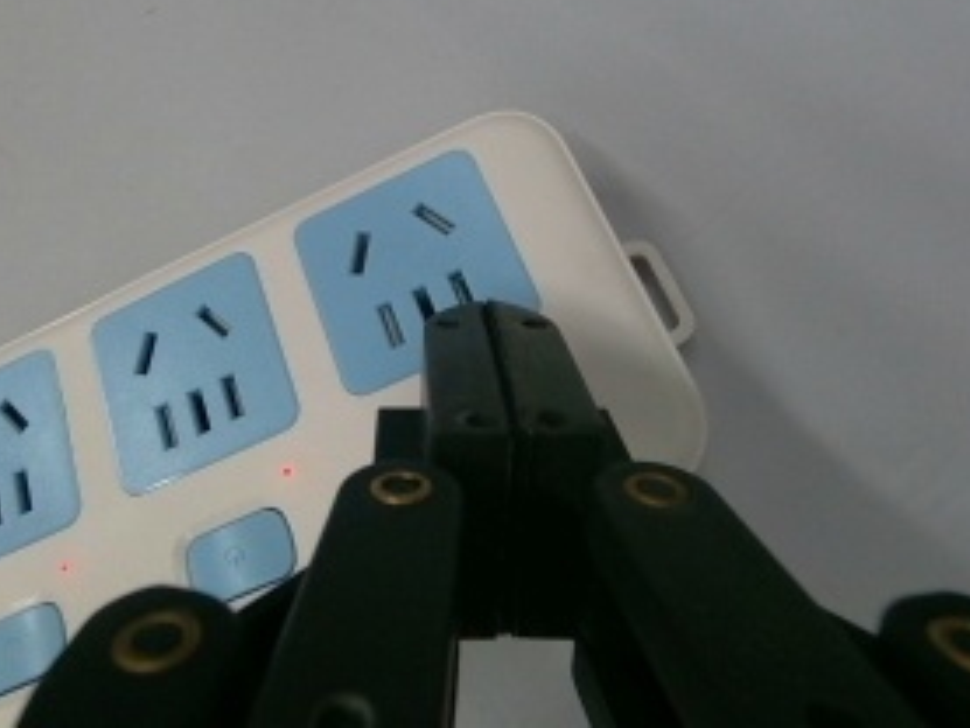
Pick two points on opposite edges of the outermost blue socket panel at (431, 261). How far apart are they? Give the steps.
Actual size ≈ 3.4 cm
Edge pixels: (318, 315), (505, 227)
Apparent size = √((505 − 318)² + (315 − 227)²) = 207 px
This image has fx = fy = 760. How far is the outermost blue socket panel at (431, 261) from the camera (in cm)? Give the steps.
Depth = focal length × actual size ÷ apparent size = 760 × 3.4 ÷ 207 = 12.5 cm
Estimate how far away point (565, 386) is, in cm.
7.9
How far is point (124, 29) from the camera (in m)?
0.200
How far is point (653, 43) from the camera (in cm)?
15.7
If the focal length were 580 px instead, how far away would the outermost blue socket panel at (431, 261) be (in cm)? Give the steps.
Depth = focal length × actual size ÷ apparent size = 580 × 3.4 ÷ 207 = 9.5 cm
